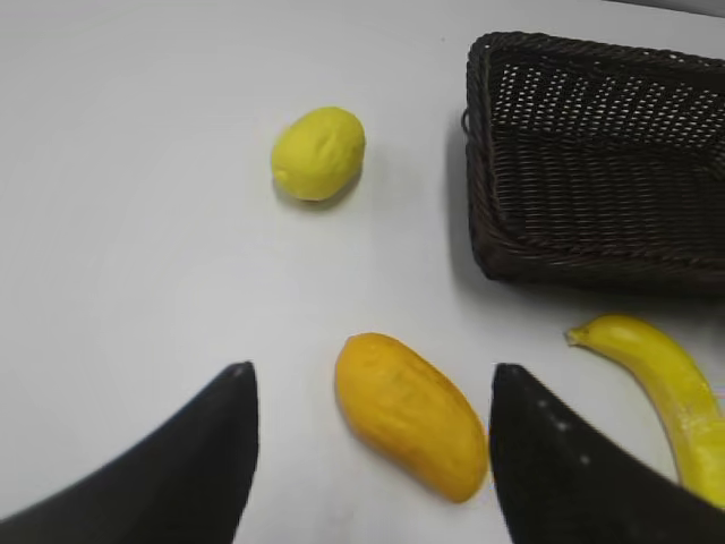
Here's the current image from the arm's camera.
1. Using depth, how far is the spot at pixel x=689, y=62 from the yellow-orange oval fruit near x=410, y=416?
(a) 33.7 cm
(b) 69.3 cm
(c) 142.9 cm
(a)
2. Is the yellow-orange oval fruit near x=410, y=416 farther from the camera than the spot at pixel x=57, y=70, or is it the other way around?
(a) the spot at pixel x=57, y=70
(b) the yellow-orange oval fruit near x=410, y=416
(a)
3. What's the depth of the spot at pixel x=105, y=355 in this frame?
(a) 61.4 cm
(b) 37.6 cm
(b)
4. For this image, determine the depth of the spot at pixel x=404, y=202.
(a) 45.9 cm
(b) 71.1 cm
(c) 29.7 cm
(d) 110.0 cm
(a)
